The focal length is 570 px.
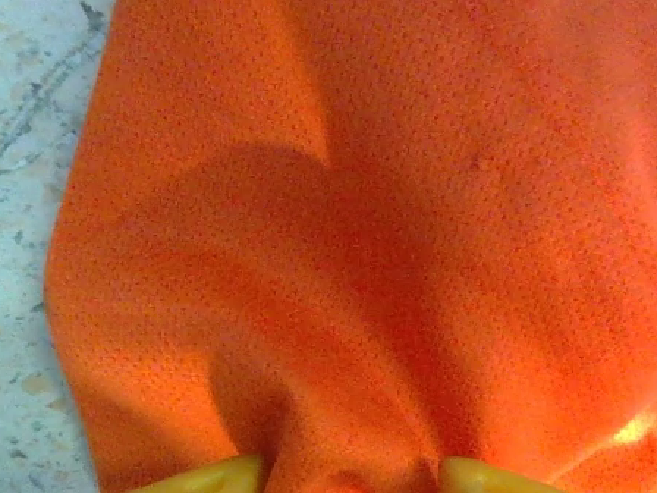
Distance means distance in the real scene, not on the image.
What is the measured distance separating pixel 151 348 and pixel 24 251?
0.082ft

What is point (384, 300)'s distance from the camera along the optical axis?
100 mm

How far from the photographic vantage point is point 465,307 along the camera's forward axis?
99 millimetres

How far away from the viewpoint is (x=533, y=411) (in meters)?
0.10

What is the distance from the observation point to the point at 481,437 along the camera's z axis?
0.333ft

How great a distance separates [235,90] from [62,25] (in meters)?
0.03

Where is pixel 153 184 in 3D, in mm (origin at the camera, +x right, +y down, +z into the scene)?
(-28, -10, 92)

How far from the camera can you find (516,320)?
0.10 metres

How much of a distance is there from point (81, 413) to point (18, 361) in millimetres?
13

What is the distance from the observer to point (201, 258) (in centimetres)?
9.3

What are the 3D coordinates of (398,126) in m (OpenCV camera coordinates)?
(0.012, -0.020, 0.095)

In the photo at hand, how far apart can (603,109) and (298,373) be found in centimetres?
7.1

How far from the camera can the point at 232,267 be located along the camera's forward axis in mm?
94

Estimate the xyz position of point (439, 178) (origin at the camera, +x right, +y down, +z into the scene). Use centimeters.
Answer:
(1.9, -1.1, 9.7)

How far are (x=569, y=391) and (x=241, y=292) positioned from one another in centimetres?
6.4

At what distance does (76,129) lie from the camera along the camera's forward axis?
0.293 ft

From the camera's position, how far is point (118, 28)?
3.43 inches
